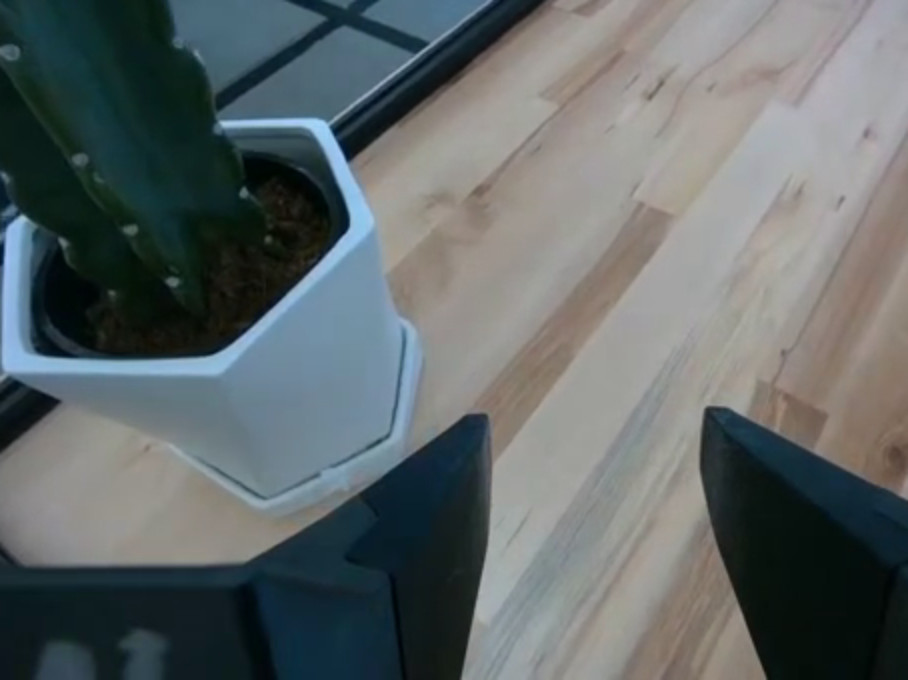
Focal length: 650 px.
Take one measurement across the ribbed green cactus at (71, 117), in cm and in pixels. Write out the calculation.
True size: about 6.3 cm
Edge pixels: (1, 166), (183, 42)
Size in pixels = sqrt((183 - 1)^2 + (166 - 42)^2) = 220 px
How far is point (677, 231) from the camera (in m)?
0.43
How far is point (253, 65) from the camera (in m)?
2.05
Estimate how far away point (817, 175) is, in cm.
45.3
